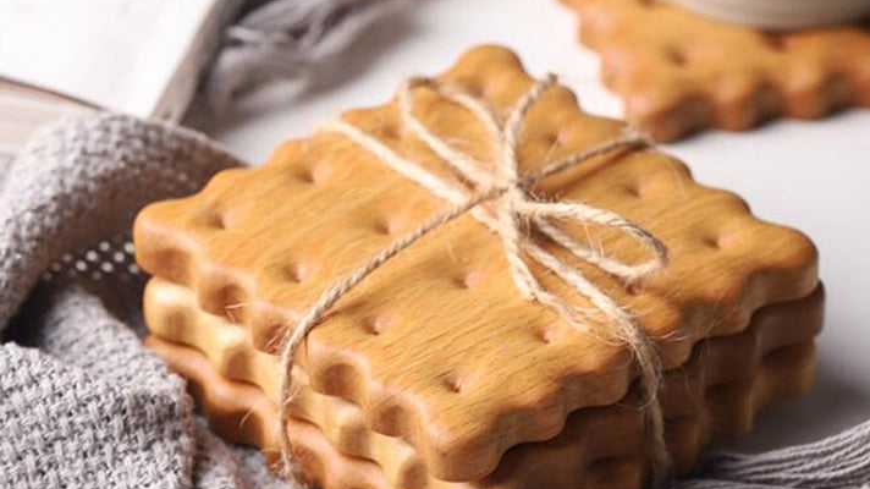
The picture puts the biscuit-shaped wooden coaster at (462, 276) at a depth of 56.1 centimeters.
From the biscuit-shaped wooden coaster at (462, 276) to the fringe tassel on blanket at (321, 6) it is 13.9 centimeters.
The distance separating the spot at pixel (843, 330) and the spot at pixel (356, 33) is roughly 14.3 centimeters.
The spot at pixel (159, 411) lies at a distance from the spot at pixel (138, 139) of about 6.8 centimeters.
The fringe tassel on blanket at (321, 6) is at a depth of 68.2 centimeters.
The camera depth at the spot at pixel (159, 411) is 56.6 centimeters.
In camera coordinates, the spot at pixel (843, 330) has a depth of 61.0 centimeters.
